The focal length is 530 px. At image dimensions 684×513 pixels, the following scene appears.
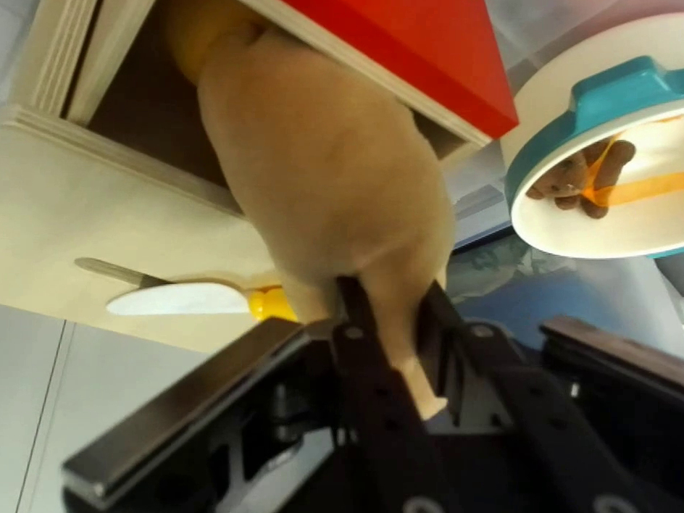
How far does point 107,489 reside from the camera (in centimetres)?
7.7

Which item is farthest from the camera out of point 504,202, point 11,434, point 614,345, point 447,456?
point 11,434

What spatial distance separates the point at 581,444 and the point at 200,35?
0.15 meters

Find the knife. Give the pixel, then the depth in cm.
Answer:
(180, 300), 24.1 cm

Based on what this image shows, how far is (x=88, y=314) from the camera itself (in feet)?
0.87

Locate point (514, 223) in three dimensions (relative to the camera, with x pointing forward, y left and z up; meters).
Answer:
(0.284, -0.089, 0.017)

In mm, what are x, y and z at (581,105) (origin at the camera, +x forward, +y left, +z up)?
(221, -95, 60)

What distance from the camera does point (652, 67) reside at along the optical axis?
0.683ft

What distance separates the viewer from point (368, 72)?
146mm

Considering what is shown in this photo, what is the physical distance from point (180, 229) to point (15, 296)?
114mm

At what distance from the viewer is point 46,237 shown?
195 mm

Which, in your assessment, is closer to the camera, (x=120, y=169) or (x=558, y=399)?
(x=558, y=399)

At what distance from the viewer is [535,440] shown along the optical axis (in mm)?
87

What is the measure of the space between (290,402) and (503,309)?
0.41 metres

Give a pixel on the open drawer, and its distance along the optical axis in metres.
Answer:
[149,116], 0.212 metres

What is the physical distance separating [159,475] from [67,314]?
216 millimetres

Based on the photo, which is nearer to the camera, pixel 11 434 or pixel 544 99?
pixel 544 99

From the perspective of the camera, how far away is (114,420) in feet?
3.73

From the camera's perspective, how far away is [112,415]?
113.9 centimetres
